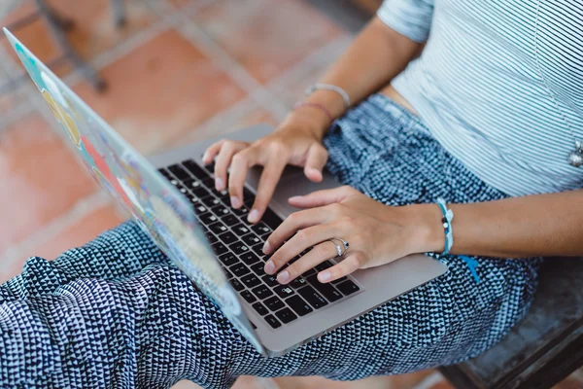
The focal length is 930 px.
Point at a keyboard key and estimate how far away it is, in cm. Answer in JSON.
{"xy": [325, 289], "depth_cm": 87.6}
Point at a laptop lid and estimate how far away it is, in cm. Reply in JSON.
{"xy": [138, 189], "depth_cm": 75.1}
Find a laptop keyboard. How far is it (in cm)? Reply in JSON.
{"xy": [249, 251], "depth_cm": 91.3}
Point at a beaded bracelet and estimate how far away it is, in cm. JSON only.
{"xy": [446, 225], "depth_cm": 91.5}
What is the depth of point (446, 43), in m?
0.98
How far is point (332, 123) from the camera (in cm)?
107.1
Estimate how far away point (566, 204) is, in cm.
91.0
